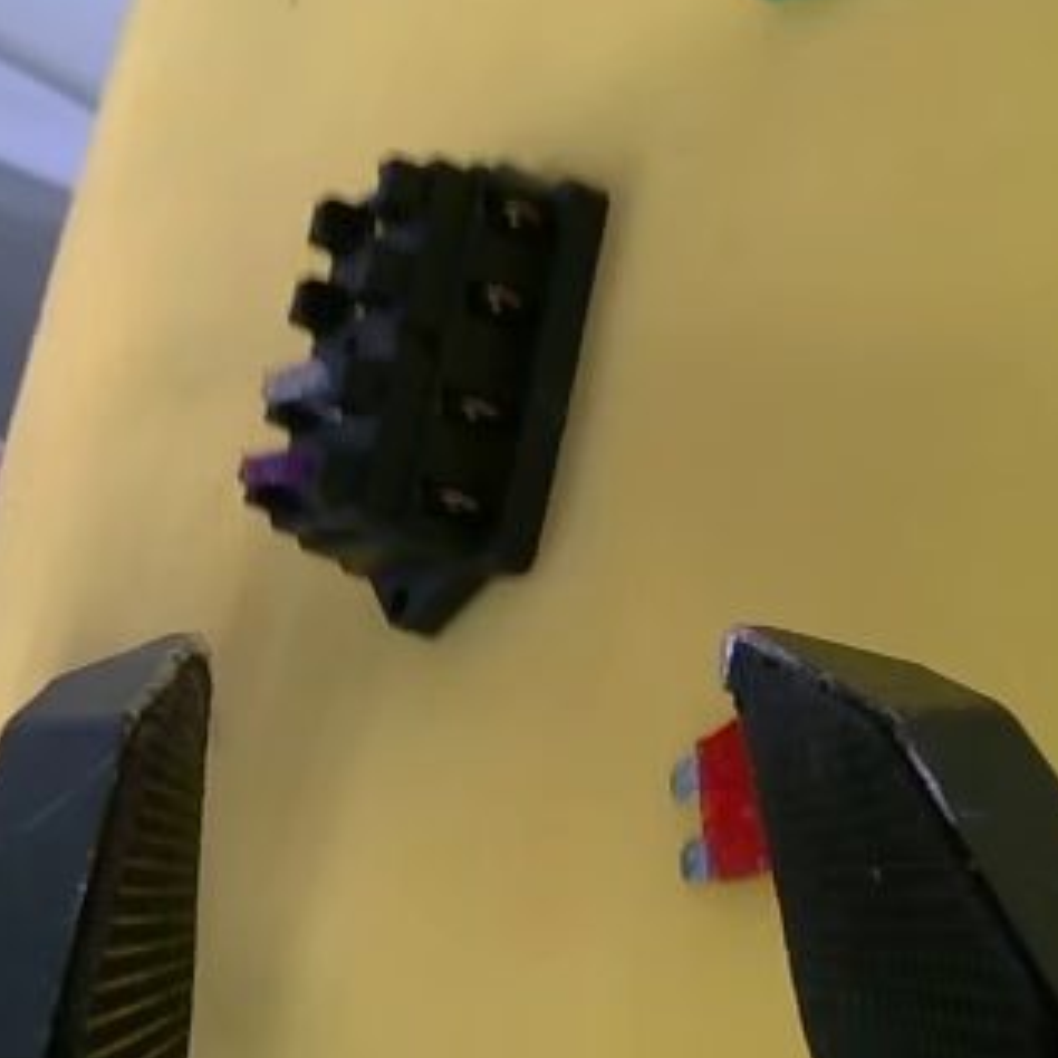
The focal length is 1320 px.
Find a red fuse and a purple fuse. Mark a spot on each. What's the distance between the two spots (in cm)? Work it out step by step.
Red fuse: pixel (724, 795), depth ≈ 14.3 cm
Purple fuse: pixel (279, 480), depth ≈ 21.1 cm
Gap in the image plane ≈ 6.5 cm
Depth gap = 21.1 - 14.3 = 6.8 cm
Total distance = √(gap in the image plane² + depth gap²) = √(6.5² + 6.8²) = 9.4 cm
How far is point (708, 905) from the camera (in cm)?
14.6
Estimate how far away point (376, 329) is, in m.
0.210
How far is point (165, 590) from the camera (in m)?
0.339
